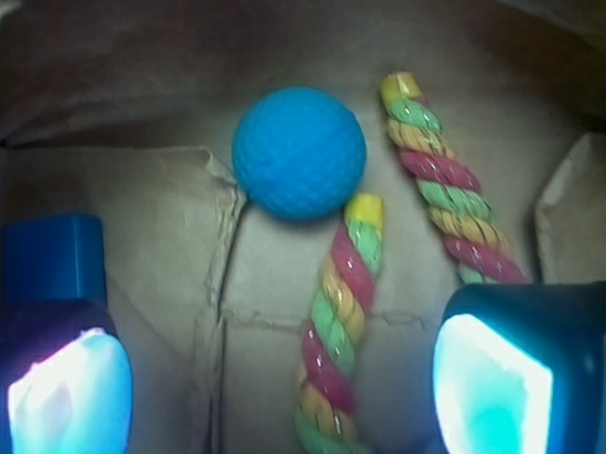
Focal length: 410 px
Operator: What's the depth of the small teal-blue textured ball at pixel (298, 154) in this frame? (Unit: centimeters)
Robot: 11.0cm from the camera.
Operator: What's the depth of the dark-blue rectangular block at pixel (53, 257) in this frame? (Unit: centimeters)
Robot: 12.9cm from the camera.
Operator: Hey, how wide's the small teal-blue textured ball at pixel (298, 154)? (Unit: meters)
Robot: My estimate is 0.038m.
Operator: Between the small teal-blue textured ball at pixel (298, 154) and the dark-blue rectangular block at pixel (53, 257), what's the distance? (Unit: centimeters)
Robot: Roughly 8.6cm.
